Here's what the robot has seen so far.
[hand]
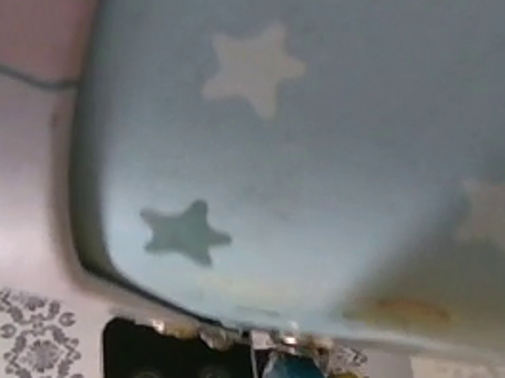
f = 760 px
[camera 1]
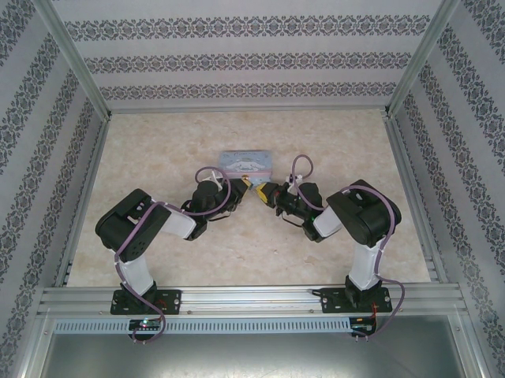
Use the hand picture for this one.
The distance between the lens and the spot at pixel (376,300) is 7.1 cm.
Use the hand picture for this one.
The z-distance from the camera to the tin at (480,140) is 6.3 cm.
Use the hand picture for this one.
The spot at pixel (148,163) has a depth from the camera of 7.0 cm.
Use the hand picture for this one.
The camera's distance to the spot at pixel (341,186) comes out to 6.6 cm.
